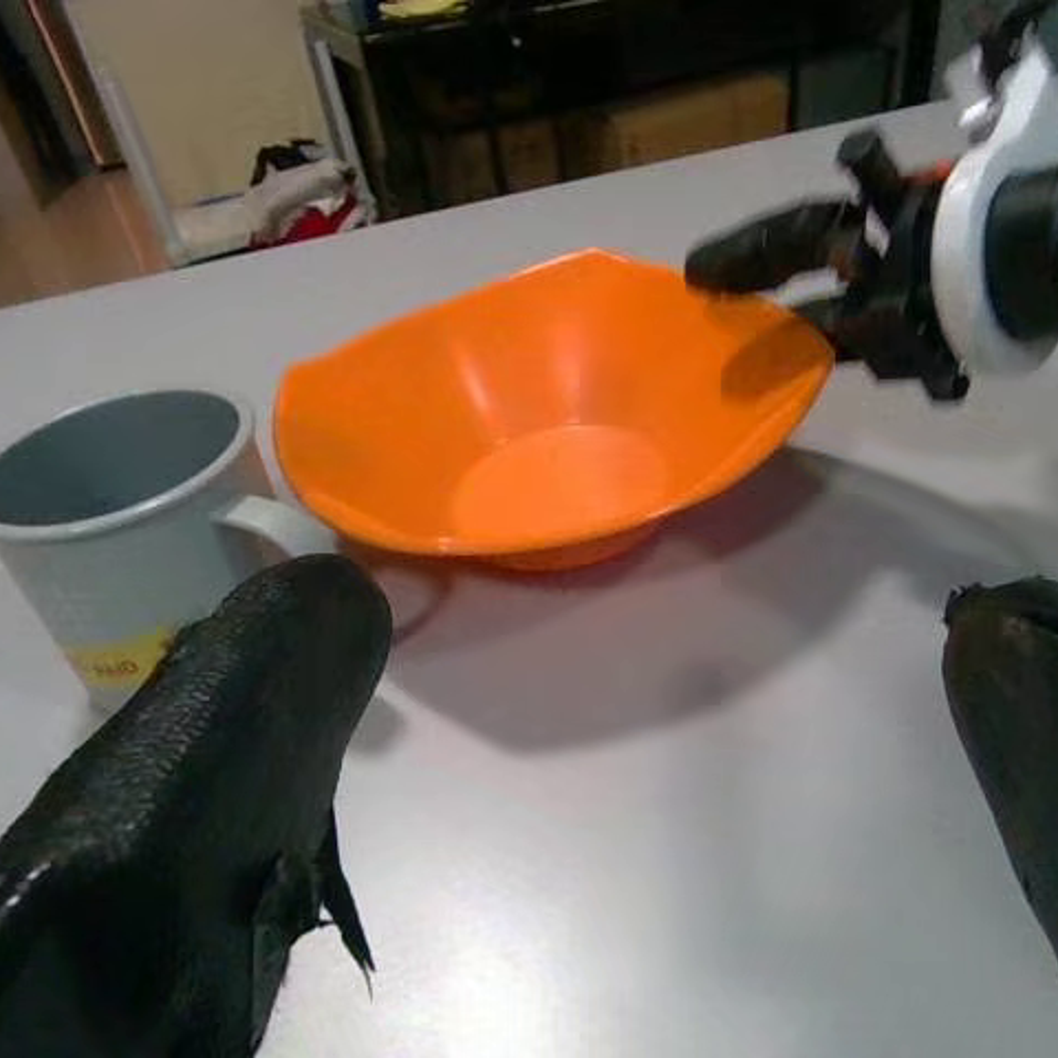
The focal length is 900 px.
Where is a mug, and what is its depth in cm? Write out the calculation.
Pixel: (170, 508)
Edge pixels: (28, 600), (254, 442)
Size in the image = sqrt((254 - 28)^2 + (600 - 442)^2) = 276 px
Real size ≈ 7.7 cm
Depth = focal length * real size / size in the image = 900 * 7.7 / 276 = 25.1 cm
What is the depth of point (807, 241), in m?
0.277
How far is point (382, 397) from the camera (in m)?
0.371
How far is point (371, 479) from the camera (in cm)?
33.9
